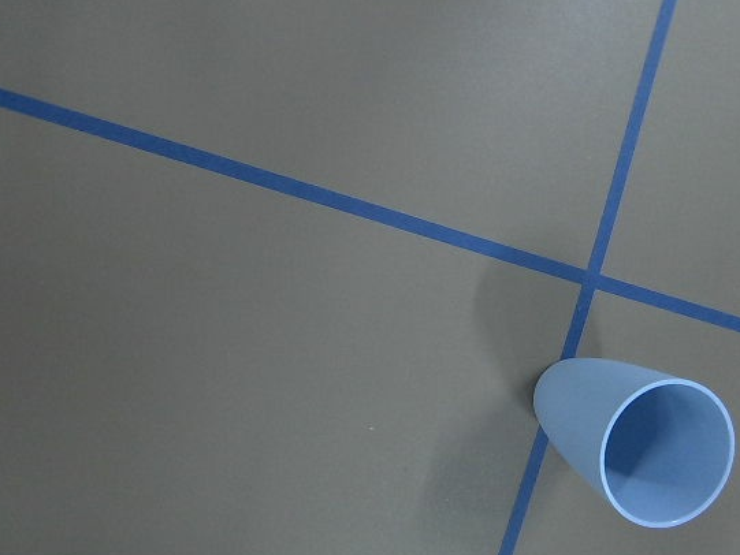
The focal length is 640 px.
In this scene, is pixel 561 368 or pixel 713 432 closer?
pixel 713 432

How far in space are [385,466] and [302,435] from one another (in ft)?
0.190

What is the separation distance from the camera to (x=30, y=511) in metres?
0.379

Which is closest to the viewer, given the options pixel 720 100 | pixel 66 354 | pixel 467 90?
pixel 66 354

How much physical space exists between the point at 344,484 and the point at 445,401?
0.276 feet

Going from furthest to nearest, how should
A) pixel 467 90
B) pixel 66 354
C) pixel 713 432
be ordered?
pixel 467 90
pixel 66 354
pixel 713 432

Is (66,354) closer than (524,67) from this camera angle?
Yes

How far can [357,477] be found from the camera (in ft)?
1.353

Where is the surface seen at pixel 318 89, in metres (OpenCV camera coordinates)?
(-0.032, -0.114, 0.384)

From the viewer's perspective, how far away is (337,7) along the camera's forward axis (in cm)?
38.1

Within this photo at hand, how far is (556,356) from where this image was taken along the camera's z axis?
42.9 centimetres

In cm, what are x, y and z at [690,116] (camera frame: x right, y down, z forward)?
(21.8, -11.0, 42.9)

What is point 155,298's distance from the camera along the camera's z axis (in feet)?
1.245

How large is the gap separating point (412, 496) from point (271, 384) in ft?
0.394

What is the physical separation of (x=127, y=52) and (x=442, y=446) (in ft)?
1.017

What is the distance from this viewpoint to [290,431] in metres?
0.402

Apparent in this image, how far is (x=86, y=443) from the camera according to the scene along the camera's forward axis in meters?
0.381

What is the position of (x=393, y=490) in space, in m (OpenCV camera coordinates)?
(0.015, 0.138, 0.418)

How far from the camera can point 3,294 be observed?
0.364m

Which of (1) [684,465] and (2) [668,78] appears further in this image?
(2) [668,78]

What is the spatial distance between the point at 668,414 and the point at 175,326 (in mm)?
299

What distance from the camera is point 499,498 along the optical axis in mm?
432

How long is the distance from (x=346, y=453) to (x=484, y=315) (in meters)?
0.126
